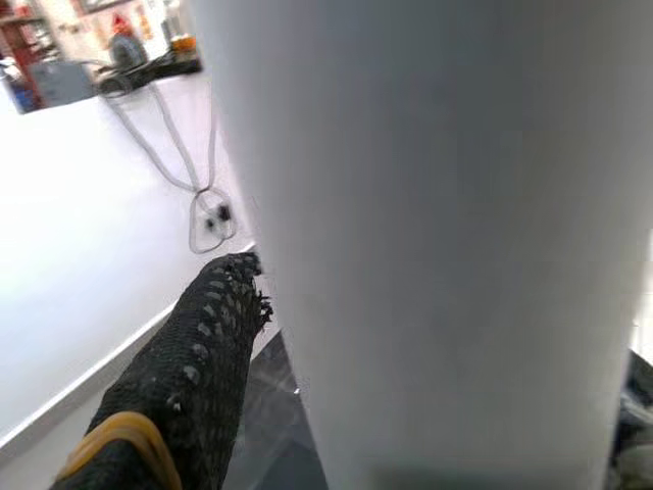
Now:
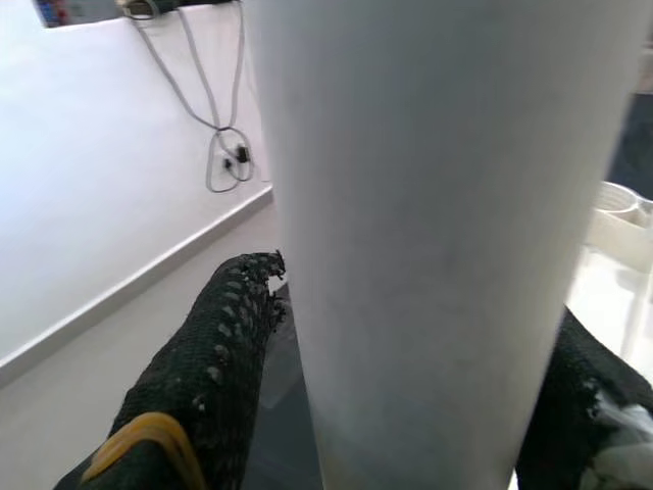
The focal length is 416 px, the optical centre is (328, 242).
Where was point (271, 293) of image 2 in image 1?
on the gripper
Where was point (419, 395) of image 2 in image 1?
out of view
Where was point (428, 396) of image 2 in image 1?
out of view
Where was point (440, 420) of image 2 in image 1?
out of view
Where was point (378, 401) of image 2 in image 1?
out of view
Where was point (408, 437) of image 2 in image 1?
out of view
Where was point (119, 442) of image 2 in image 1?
on the gripper
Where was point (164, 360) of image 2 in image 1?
on the gripper
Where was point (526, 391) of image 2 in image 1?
out of view
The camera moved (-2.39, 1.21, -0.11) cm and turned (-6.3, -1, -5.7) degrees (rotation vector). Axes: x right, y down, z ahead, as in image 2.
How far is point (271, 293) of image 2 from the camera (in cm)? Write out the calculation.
Match in image 1: it moves with the camera, so can't triangulate
Depth ≈ 8.2 cm
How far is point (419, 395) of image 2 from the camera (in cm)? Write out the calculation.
Match in image 1: out of view, so can't triangulate
Depth ≈ 5.5 cm
